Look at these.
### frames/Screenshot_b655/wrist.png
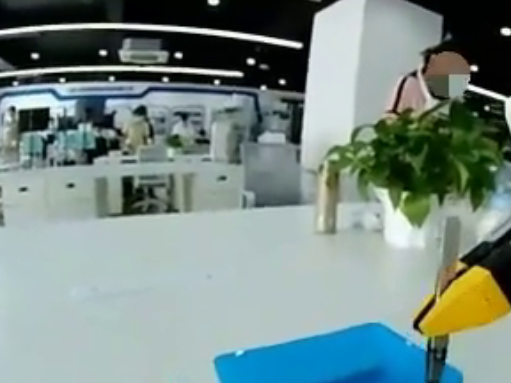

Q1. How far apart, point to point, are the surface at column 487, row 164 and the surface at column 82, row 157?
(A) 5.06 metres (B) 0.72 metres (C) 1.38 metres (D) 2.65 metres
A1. (A)

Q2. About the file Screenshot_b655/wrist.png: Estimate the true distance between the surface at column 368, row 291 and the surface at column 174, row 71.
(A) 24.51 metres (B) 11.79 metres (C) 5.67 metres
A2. (C)

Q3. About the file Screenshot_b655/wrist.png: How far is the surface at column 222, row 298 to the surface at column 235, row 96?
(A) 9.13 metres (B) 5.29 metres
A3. (B)

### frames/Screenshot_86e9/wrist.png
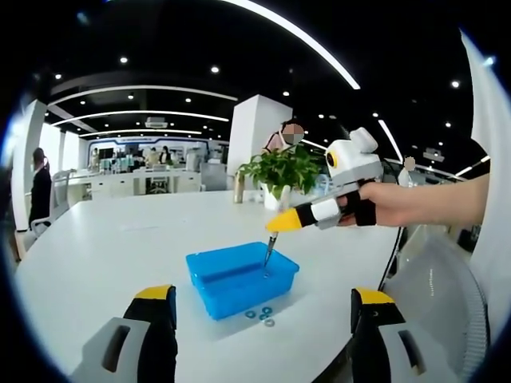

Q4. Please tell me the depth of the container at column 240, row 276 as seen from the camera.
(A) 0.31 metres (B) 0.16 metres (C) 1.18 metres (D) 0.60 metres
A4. (A)

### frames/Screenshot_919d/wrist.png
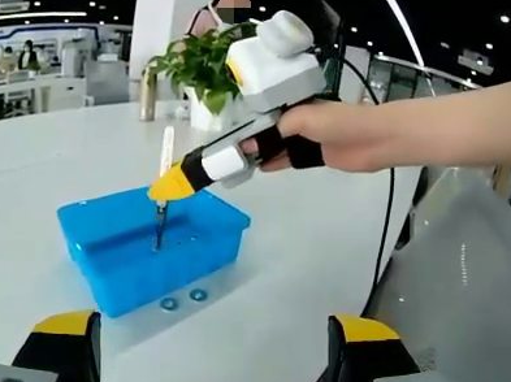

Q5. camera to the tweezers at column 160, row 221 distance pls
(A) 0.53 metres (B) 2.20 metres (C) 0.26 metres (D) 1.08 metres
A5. (C)

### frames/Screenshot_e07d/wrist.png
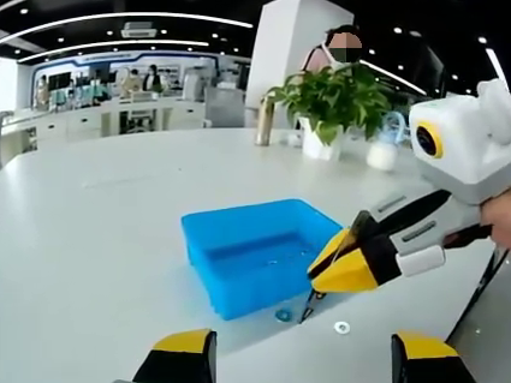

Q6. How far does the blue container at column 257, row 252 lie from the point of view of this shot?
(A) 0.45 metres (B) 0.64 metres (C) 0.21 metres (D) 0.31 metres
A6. (D)

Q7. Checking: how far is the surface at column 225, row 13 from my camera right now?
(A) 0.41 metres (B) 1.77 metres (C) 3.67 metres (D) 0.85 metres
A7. (C)

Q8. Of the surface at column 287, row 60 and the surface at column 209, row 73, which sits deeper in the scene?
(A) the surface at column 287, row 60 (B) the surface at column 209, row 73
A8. (B)

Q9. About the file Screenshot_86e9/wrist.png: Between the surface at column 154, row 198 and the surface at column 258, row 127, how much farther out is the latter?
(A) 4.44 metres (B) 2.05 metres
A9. (B)

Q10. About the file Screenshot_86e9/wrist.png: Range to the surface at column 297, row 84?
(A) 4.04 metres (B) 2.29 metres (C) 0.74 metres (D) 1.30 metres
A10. (B)

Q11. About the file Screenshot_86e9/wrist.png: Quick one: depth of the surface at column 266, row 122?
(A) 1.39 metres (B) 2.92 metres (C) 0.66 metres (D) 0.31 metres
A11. (B)

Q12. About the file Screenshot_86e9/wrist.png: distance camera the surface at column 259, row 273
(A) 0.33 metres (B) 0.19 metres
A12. (A)

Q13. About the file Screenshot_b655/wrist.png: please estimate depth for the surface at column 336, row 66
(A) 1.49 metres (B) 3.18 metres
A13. (B)

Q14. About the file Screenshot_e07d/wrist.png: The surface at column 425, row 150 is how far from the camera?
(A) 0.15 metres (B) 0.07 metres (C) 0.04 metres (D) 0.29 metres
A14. (A)

